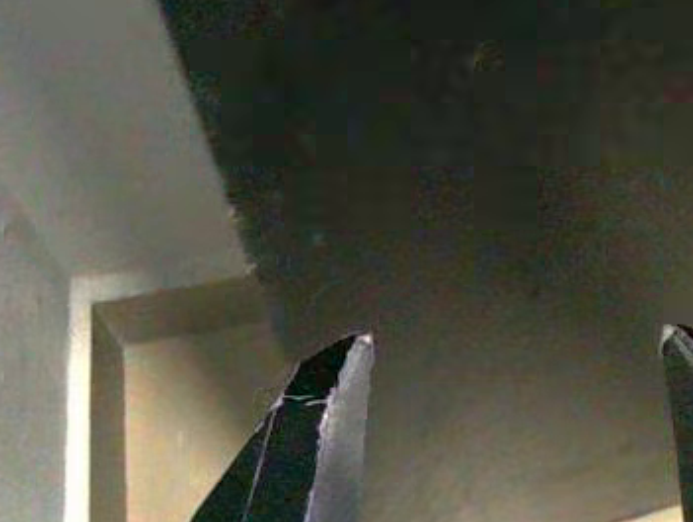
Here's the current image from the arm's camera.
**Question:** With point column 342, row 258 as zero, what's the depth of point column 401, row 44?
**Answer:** -7.5cm

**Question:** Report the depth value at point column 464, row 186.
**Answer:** 29.4cm

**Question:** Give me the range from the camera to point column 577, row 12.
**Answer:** 24.0cm

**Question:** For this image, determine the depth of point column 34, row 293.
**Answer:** 72.9cm

